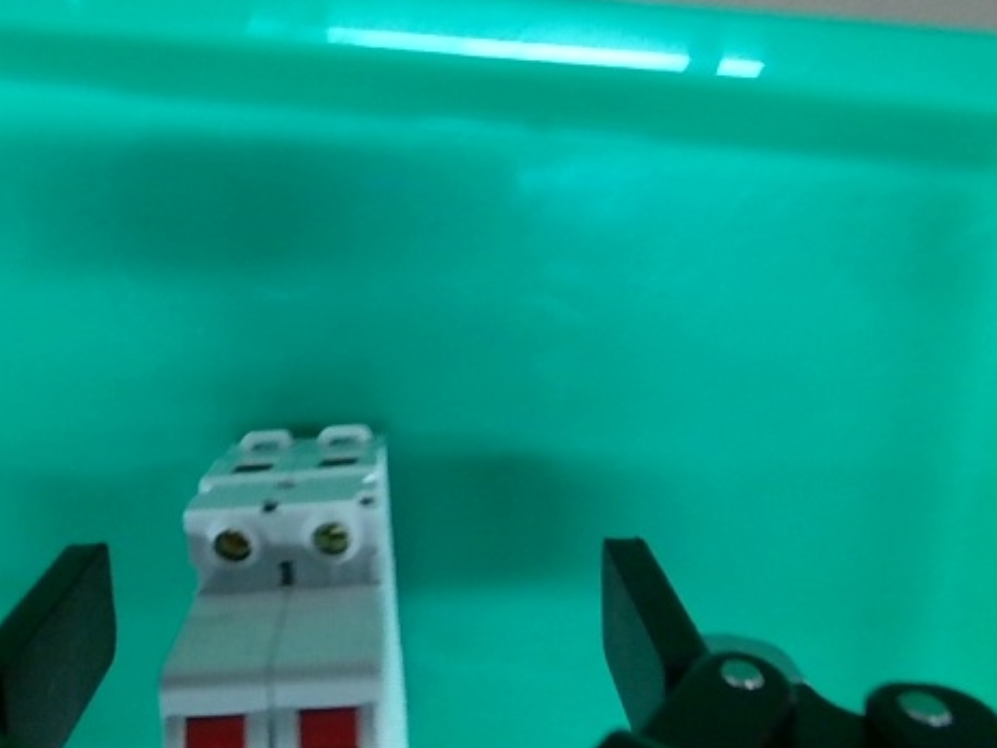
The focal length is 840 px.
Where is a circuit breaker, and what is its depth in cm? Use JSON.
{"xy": [283, 598], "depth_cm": 15.0}
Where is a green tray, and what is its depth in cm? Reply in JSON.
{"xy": [795, 294], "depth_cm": 18.8}
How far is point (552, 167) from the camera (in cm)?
18.5
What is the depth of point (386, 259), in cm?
18.7
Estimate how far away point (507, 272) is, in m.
0.19
